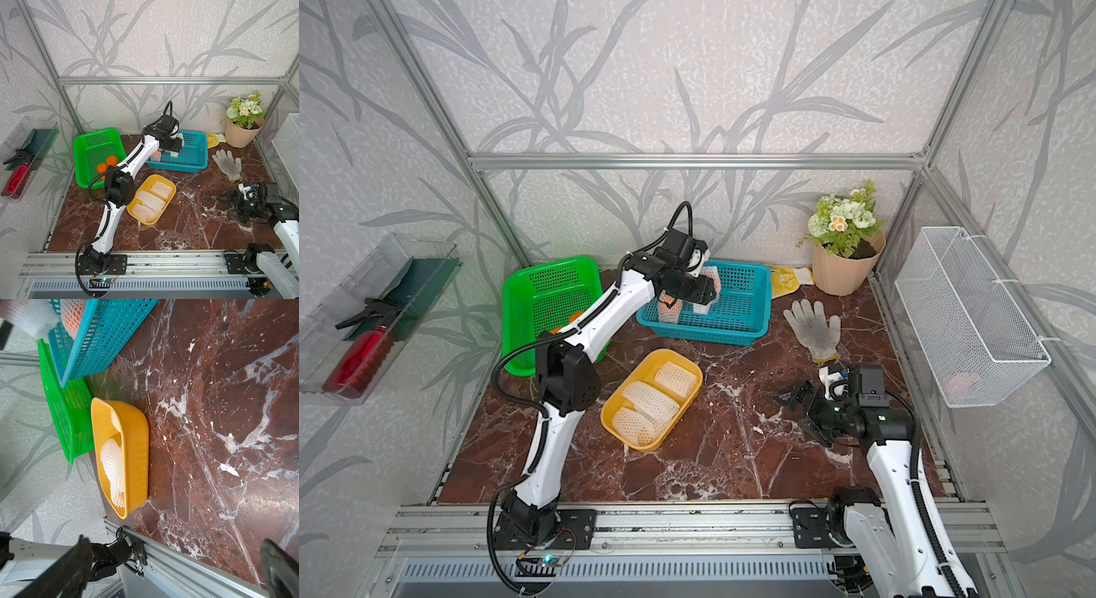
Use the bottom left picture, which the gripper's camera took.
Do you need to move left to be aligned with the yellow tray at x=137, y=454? Yes
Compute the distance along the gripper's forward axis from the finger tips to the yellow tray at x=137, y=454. 0.227 m
